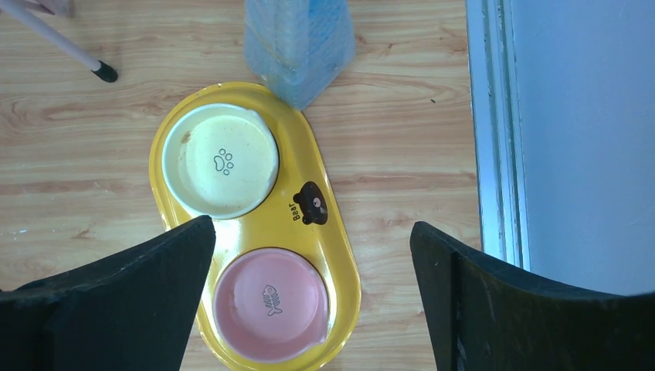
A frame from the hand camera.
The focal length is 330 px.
sideways offset the pink bowl @ (271, 294) vs gripper
Use a full sentence.
Answer: The TCP must translate sideways to align with the pink bowl @ (271, 294), by 5.7 centimeters left.
How far is the fingertip position from the tray @ (271, 227)? Use a full sentence.
Answer: The straight-line distance between the gripper tips and the tray @ (271, 227) is 23.2 centimeters.
depth from camera for the pink bowl @ (271, 294)
Use a full sentence.
Answer: The pink bowl @ (271, 294) has a depth from the camera of 39.5 centimeters.
